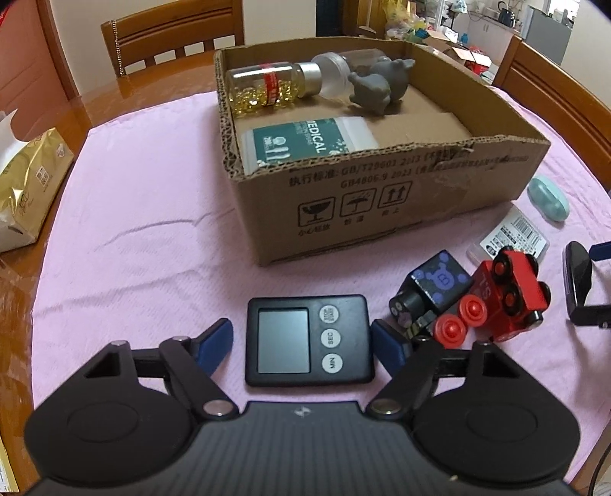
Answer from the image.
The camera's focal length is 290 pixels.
Which way would a fan aimed from the capsule bottle located at x=273, y=86 at the black-and-purple toy train car located at x=429, y=292 push the air, left or right as seen by the camera?
right
Reading the image from its left edge, does the red toy train car located at x=503, y=295 come later than the capsule bottle located at x=273, y=86?
yes
If the image were wrongly displayed as its mirror image, which way would one look from the black-and-purple toy train car located at x=429, y=292 to find the black digital timer located at x=308, y=340, right or left?
right
A sideways reach starts at the black digital timer located at x=308, y=340 and ends at the red toy train car located at x=503, y=295. Which image direction is that, right or left?
right
One statement says the pink cloth located at x=152, y=228 is right of the image centre; another says it is left. Which should be rejected, the first or the second?
the first
